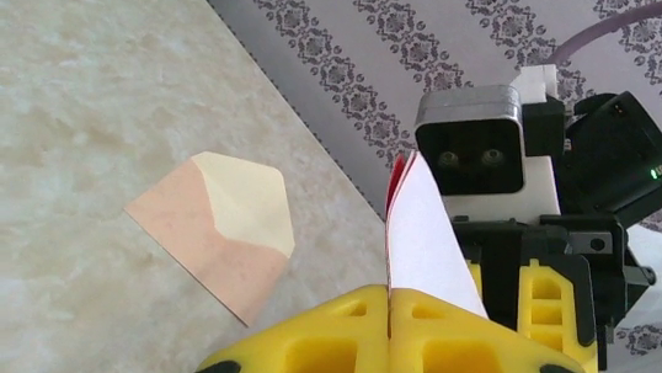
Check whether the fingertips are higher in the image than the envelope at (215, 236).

no

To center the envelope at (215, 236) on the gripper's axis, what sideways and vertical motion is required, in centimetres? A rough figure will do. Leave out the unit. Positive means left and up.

[18, -24]

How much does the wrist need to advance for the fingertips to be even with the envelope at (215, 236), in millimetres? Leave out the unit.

332

